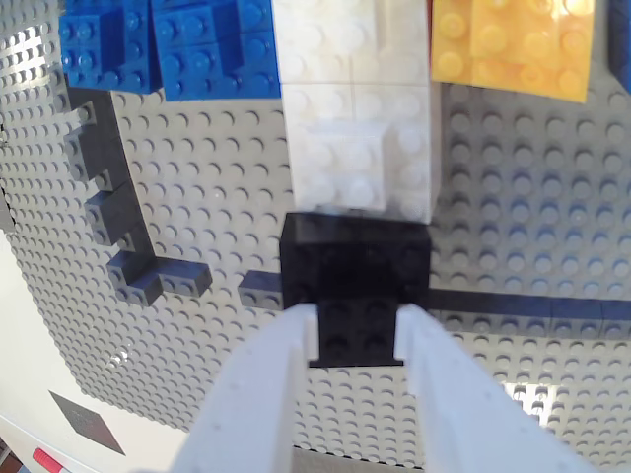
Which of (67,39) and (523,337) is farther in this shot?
(523,337)

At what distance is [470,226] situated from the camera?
14.1cm

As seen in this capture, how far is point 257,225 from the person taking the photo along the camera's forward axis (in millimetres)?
166

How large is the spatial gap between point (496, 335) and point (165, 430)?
0.212 metres

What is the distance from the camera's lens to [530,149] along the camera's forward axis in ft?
0.408

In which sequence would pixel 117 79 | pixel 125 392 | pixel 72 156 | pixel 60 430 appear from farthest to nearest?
pixel 60 430
pixel 125 392
pixel 72 156
pixel 117 79

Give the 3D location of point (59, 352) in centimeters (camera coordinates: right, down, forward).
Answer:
(-17.4, 8.3, 27.3)

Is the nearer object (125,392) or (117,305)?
(117,305)

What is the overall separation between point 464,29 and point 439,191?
2.10 inches

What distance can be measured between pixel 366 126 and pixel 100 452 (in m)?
0.391

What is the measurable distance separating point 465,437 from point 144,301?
13.6 cm

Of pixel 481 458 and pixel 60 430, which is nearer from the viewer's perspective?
pixel 481 458

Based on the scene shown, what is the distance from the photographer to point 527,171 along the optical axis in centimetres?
12.8

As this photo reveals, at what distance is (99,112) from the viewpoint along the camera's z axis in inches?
6.08

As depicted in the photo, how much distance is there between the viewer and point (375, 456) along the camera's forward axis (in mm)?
214

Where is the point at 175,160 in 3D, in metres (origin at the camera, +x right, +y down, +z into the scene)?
(-0.054, -0.018, 0.164)

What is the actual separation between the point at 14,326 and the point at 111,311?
5.57 inches

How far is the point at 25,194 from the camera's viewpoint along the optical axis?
0.678 feet

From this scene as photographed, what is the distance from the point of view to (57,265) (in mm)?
222

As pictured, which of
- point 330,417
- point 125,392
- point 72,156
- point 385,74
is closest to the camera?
point 385,74

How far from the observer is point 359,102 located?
0.110 m

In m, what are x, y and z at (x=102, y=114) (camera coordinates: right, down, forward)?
(-0.079, -0.033, 0.156)

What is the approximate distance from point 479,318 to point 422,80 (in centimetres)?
7.3
